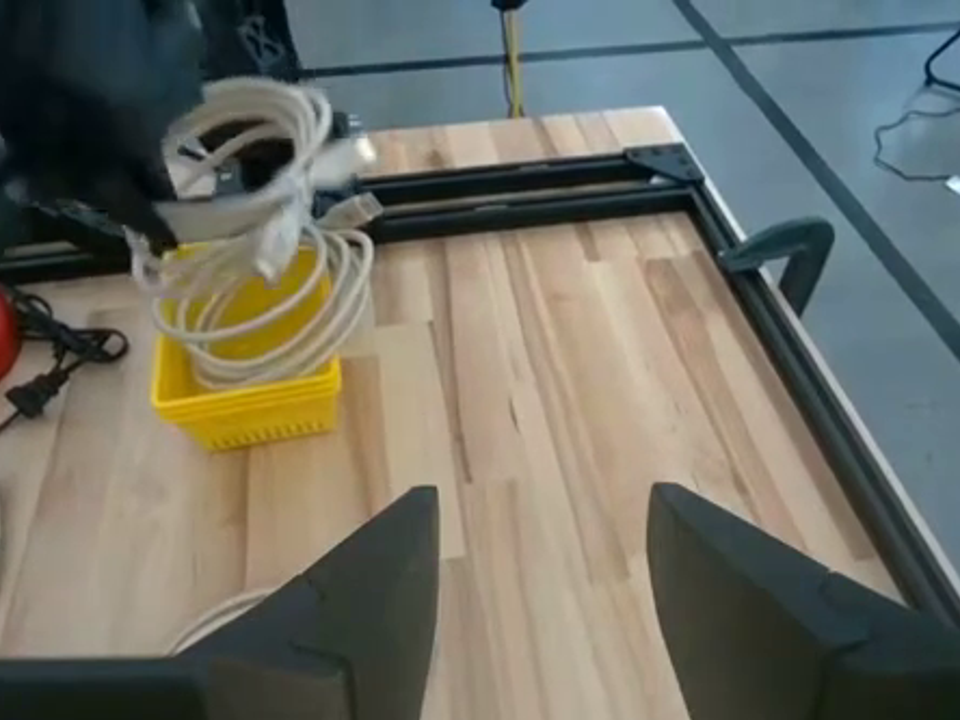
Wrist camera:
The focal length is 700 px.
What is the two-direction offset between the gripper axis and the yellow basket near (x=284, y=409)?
14.0 centimetres left / 11.2 centimetres down
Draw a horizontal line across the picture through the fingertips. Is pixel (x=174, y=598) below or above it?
below
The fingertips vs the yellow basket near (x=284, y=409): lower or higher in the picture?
lower
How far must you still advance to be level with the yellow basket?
about 32.5 centimetres
